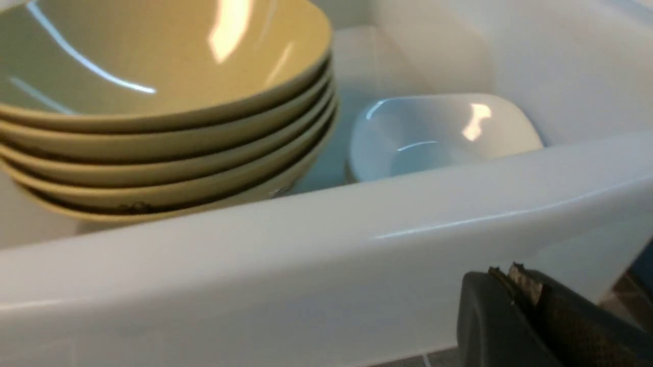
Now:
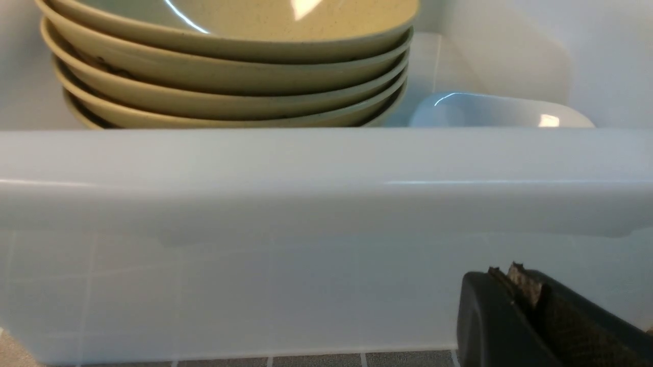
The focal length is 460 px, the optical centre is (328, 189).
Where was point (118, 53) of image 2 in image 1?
[47, 139]
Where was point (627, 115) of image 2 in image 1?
[549, 99]
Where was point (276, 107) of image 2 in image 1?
[212, 163]
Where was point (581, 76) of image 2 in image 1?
[504, 64]
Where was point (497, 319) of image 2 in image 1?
on the gripper
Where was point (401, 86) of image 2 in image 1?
[333, 110]
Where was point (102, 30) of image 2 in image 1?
[27, 120]
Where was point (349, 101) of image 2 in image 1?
[284, 141]
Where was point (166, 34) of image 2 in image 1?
[89, 116]
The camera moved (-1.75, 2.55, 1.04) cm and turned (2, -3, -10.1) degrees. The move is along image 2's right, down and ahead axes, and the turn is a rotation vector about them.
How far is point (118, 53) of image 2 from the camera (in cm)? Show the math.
In image 1: (47, 139)
Lens distortion: small
Without the rotation = (47, 139) rotated by (-2, 3, 10.1) degrees = (91, 112)
Shift in y = 112 - 53 = 59 px
Pixels from centre = 112 - 189 = -77 px
Depth = (focal length · move down - pixels from centre · move ahead) / shift = (460 · 2.55 - (-77) · 1.04) / 59 = (1173 - (-80.08)) / 59 = 1253.08 / 59 = 21.2 cm
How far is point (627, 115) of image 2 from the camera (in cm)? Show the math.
In image 1: (549, 99)
Lens distortion: small
Without the rotation = (549, 99) rotated by (-2, 3, 10.1) degrees = (590, 156)
Shift in y = 156 - 115 = 41 px
Pixels from centre = 156 - 189 = -33 px
Depth = (focal length · move down - pixels from centre · move ahead) / shift = (460 · 2.55 - (-33) · 1.04) / 41 = (1173 - (-34.32)) / 41 = 1207.32 / 41 = 29.4 cm
